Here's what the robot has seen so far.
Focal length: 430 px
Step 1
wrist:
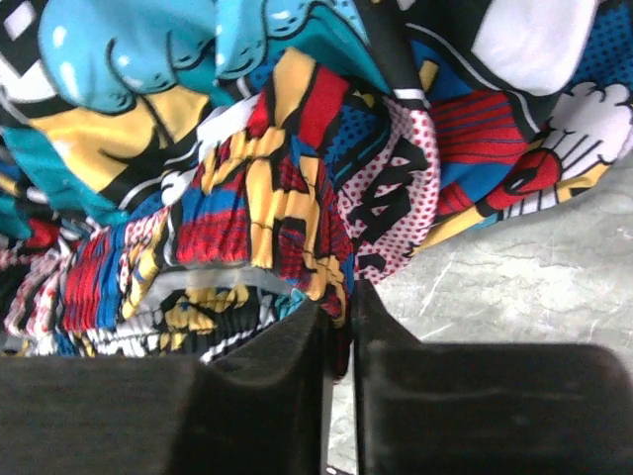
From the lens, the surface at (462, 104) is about 13.8cm away.
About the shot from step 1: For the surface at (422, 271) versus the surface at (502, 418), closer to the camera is the surface at (502, 418).
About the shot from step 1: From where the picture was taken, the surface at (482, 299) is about 18.7cm away.
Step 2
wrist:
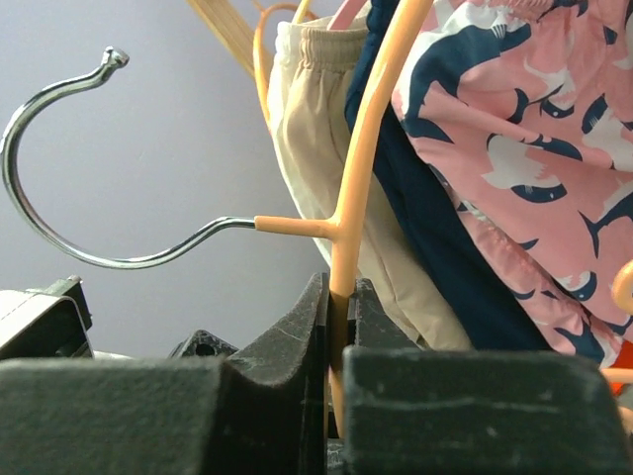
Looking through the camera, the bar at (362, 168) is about 11.1cm away.
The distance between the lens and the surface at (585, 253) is 38.7cm.
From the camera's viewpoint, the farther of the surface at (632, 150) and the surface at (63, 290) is the surface at (632, 150).
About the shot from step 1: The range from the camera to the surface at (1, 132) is 19.3cm.
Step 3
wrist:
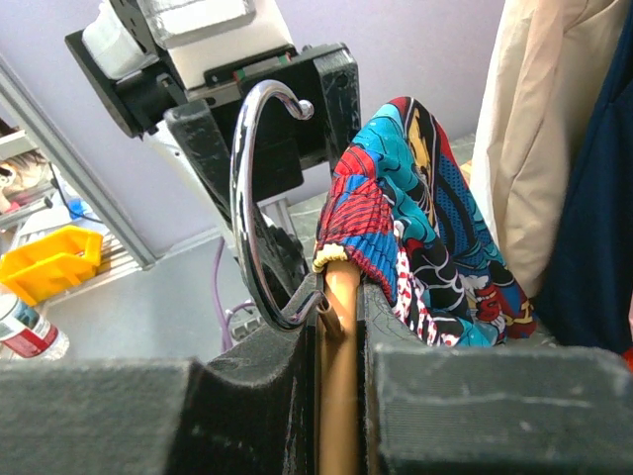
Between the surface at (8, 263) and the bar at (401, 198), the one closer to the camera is the bar at (401, 198).
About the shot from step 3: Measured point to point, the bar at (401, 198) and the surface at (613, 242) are 34.0cm apart.
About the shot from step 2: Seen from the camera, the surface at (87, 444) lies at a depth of 3.2cm.
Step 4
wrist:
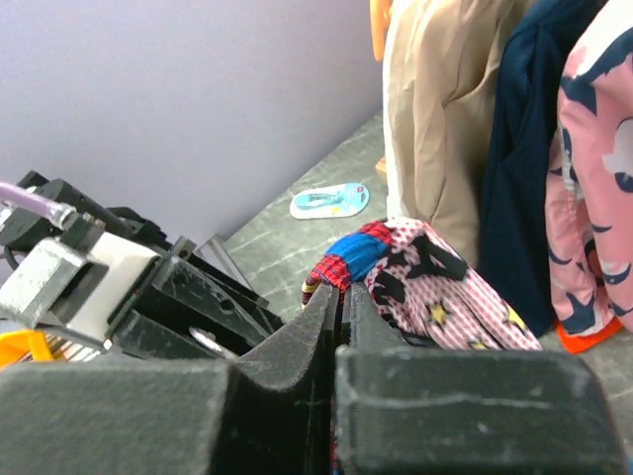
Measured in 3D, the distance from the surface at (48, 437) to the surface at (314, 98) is 88.1cm.
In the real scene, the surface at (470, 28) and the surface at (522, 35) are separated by 5.2cm, point to point.
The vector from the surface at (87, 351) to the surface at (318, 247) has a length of 51.5cm.
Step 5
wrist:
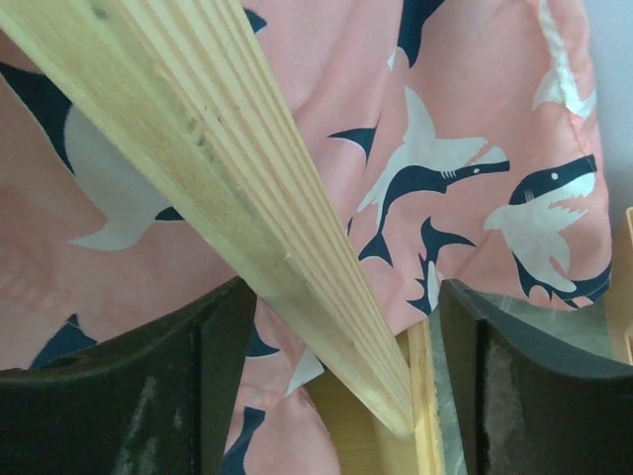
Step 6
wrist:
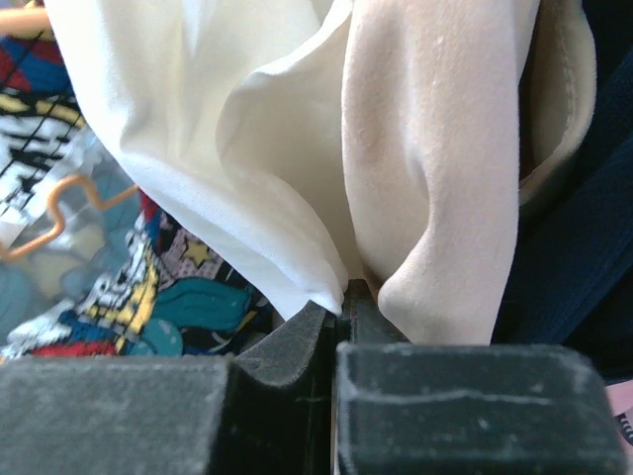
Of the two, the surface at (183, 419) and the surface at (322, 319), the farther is the surface at (322, 319).
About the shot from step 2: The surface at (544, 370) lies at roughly 3.1cm from the camera.
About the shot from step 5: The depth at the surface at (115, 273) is 16.4cm.
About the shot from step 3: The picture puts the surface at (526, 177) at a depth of 43.3cm.
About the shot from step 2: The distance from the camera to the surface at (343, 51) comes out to 38.8cm.
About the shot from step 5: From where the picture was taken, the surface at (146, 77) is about 7.0cm away.
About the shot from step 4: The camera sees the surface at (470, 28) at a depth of 33.2cm.
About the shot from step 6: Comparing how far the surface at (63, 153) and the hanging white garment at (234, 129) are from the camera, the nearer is the hanging white garment at (234, 129).
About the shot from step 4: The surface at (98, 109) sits 68.4cm from the camera.
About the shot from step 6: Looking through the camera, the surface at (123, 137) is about 11.8cm away.
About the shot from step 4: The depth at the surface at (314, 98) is 86.3cm.
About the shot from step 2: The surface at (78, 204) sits 73.0cm from the camera.
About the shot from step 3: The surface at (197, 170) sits 22.5cm from the camera.
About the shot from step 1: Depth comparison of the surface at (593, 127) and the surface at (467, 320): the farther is the surface at (467, 320).
